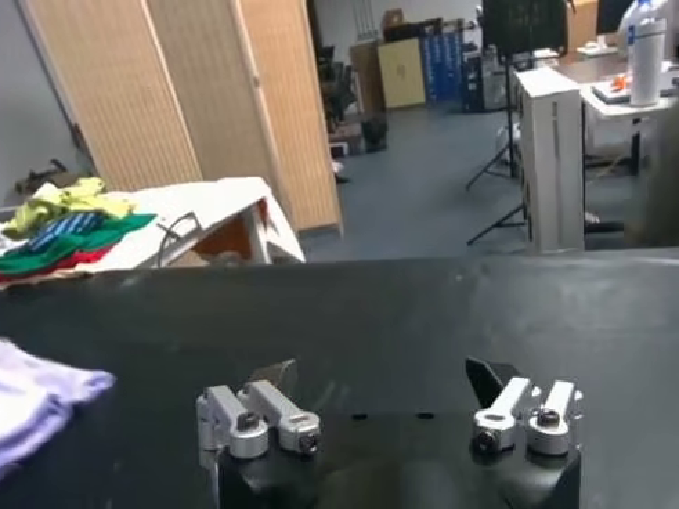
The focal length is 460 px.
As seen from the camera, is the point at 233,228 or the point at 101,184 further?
the point at 233,228

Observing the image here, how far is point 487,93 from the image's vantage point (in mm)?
5901

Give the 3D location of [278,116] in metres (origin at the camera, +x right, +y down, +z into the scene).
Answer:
(-0.324, -0.737, 2.475)

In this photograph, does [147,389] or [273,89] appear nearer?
[147,389]

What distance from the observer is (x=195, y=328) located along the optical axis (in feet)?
1.926

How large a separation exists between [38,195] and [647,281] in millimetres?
1068

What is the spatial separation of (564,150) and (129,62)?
1.955m

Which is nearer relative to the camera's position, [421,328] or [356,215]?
[421,328]

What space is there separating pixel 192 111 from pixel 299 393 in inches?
88.73

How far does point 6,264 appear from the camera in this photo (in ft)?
2.958

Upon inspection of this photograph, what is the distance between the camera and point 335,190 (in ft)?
9.231

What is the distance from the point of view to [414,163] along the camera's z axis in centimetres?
421.8

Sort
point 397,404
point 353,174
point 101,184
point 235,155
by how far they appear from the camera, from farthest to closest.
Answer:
point 353,174
point 235,155
point 101,184
point 397,404

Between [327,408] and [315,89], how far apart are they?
8.032ft

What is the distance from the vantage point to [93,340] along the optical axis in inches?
24.27

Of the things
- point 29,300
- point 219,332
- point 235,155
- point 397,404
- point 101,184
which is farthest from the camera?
point 235,155

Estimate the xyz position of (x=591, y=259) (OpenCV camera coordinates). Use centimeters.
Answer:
(30.2, 0.6, 53.0)

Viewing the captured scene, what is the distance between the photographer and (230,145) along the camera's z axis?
2390 mm

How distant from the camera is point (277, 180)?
2370mm

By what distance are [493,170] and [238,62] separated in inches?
86.69

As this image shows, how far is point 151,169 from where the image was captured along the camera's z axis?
2.389m

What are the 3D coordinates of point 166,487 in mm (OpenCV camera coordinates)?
(-137, 185, 363)

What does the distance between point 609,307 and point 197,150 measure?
2.349 meters
